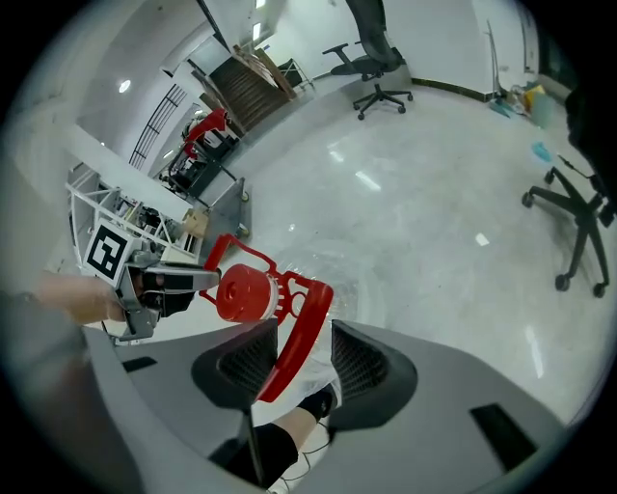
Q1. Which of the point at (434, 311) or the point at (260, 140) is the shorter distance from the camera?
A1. The point at (434, 311)

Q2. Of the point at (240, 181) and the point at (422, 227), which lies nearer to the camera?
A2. The point at (422, 227)

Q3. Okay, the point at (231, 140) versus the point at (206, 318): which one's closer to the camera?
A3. The point at (206, 318)

